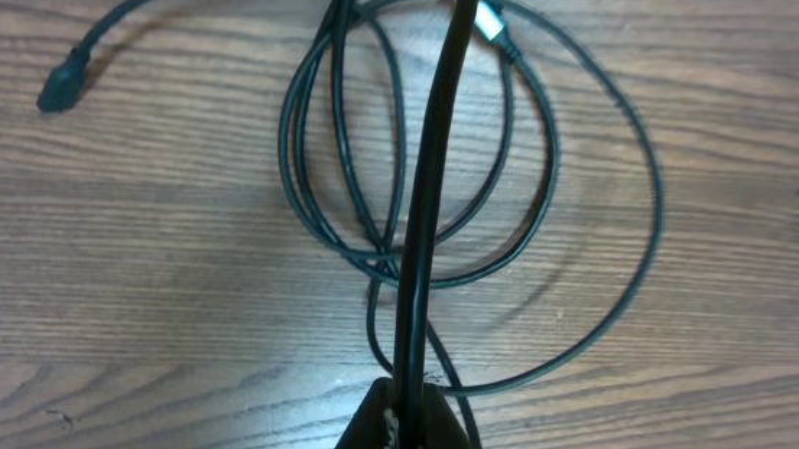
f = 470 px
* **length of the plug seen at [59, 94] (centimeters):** 3
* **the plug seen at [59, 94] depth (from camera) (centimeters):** 20
